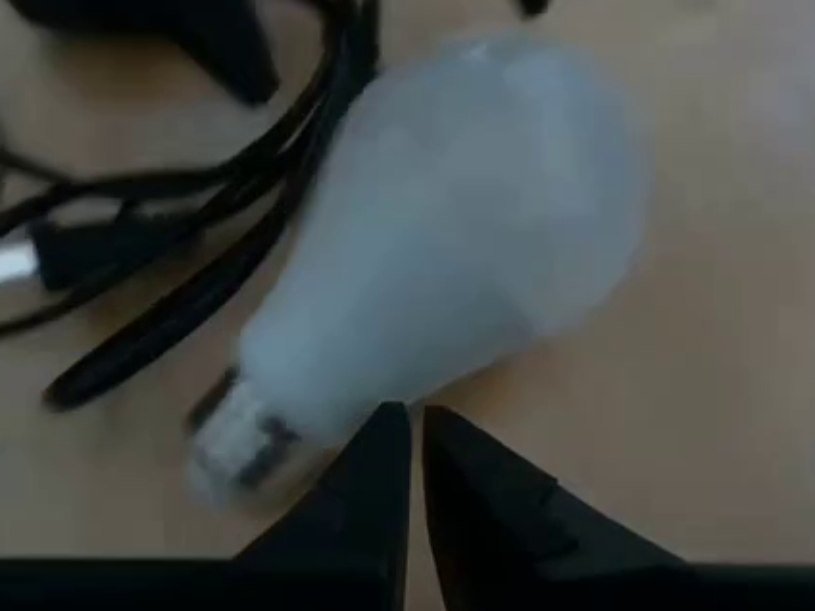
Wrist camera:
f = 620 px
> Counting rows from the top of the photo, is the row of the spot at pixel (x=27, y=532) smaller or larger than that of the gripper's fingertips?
Larger.
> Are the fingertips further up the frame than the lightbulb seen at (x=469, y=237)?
No.
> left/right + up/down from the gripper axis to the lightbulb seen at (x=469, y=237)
0.4 in right, 1.2 in up.
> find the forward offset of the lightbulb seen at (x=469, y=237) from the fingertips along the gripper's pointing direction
0.4 in.
